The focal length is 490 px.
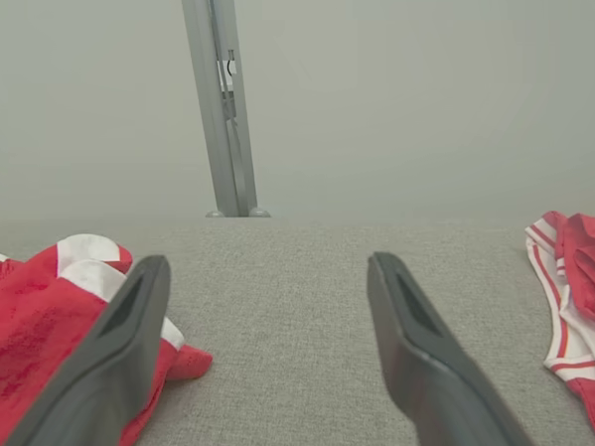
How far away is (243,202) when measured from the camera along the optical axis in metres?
0.844

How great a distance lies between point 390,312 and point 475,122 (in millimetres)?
683

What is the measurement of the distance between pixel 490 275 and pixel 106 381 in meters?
0.335

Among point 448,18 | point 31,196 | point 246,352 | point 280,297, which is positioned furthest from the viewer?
point 31,196

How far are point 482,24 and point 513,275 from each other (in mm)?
427

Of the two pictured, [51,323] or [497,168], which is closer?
[51,323]

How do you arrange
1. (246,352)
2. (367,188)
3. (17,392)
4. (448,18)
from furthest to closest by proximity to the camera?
(367,188)
(448,18)
(246,352)
(17,392)

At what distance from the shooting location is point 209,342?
11.88 inches

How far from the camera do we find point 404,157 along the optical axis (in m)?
0.751

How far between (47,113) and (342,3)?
1.708ft

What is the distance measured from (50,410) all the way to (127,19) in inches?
30.29

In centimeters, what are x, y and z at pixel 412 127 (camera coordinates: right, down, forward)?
(16.7, -13.9, 73.0)

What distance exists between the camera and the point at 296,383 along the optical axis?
0.266 meters

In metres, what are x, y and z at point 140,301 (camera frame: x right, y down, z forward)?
(-0.028, 0.014, 0.086)

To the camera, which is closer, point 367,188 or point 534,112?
point 534,112

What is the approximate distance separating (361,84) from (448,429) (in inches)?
27.22

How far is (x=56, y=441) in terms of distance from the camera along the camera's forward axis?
6.0 cm

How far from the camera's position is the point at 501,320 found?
31.0cm

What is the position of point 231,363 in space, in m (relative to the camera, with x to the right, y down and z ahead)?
(-0.039, 0.082, 0.283)

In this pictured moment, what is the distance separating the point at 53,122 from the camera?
0.819m

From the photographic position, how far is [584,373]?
0.838ft

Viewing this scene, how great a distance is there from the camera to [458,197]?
76.2 cm
